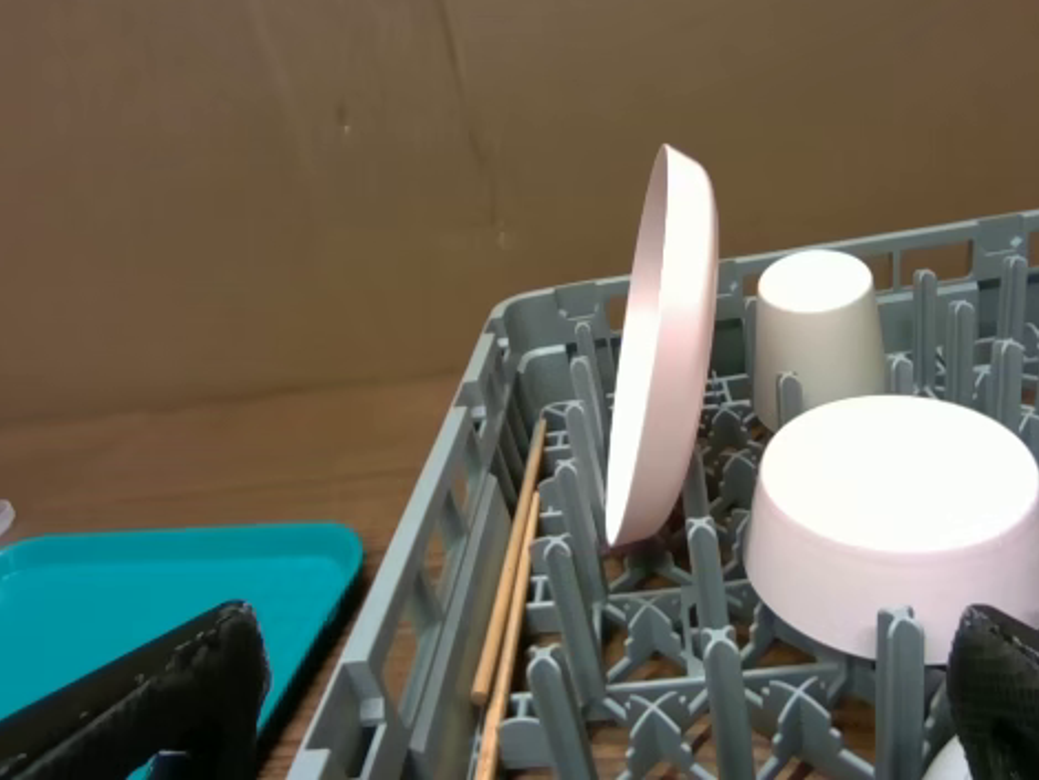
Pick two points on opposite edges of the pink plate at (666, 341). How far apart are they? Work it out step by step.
True size: about 15.1 cm
Opposite edges: (639, 537), (691, 160)
Size in the image = sqrt((691 - 639)^2 + (537 - 160)^2) = 381 px
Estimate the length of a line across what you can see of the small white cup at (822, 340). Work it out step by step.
True size: about 6.3 cm
Opposite edges: (754, 340), (880, 340)
Size in the image = 880 - 754 = 126 px
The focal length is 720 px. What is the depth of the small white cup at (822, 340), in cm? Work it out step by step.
Distance from the camera = focal length * true size / size in the image = 720 * 6.3 / 126 = 36.0 cm
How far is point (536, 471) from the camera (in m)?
0.440
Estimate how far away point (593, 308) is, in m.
0.499
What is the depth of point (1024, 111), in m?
0.522
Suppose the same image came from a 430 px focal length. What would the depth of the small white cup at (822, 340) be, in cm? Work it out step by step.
Distance from the camera = focal length * true size / size in the image = 430 * 6.3 / 126 = 21.5 cm
